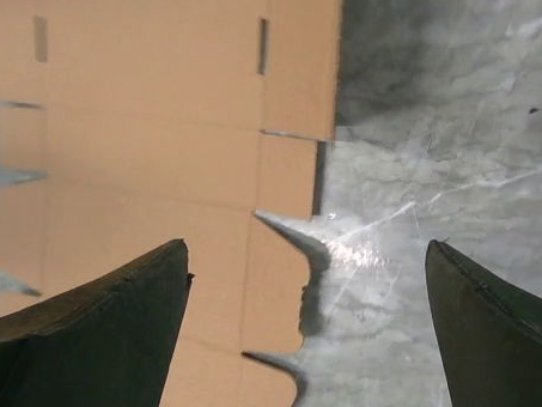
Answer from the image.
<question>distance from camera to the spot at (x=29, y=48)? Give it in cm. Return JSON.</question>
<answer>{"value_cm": 35.0}</answer>
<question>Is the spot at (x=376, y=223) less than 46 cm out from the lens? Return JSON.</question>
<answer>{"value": true}</answer>
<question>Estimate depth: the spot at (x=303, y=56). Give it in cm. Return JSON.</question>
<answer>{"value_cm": 25.6}</answer>
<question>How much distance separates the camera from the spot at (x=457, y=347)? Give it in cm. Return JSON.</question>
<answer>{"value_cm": 11.0}</answer>
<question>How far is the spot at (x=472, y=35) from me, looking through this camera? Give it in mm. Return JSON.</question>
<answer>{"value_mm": 215}</answer>
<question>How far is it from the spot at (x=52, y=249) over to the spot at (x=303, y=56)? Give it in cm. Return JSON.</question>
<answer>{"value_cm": 24.6}</answer>
